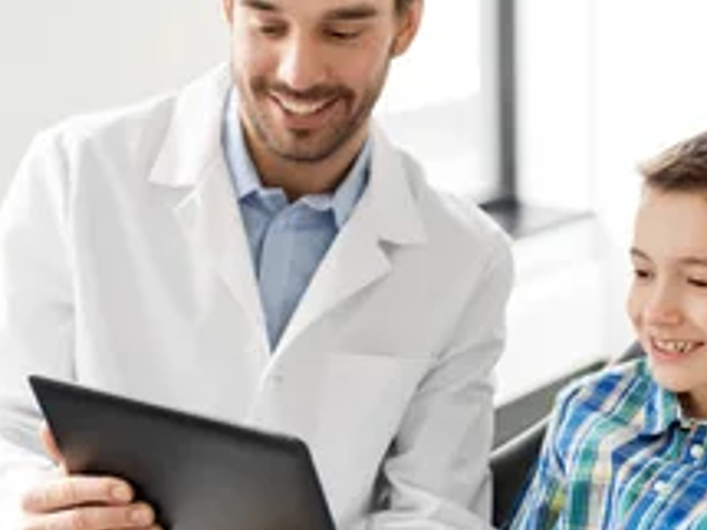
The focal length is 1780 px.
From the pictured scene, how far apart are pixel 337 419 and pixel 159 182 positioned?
0.29 m

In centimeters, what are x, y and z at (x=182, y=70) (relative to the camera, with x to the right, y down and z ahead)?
(-29, -33, 299)

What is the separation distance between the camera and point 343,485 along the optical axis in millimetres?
1698

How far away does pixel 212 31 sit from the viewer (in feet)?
9.97

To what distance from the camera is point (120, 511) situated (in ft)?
4.51

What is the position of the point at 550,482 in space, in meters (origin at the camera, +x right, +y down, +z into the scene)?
(0.18, 0.20, 1.62)

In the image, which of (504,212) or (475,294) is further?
(504,212)

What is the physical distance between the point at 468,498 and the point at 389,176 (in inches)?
12.7

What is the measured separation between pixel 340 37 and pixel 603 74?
240cm

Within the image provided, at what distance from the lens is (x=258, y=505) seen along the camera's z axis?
1264 millimetres

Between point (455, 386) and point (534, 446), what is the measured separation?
11cm

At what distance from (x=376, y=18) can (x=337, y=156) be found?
0.14 metres

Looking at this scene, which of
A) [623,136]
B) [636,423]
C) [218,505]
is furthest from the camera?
[623,136]

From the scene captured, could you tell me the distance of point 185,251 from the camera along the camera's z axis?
172 cm

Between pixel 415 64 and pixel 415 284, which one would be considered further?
pixel 415 64

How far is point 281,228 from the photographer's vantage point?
1742 mm

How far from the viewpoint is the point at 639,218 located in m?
1.49

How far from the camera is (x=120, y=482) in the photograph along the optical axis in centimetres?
138

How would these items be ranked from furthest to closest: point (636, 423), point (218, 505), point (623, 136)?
point (623, 136), point (636, 423), point (218, 505)

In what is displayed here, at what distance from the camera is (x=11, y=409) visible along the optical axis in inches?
67.0

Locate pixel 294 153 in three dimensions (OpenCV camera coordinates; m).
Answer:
(-0.06, -0.11, 1.70)

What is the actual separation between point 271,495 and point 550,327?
2.71 metres
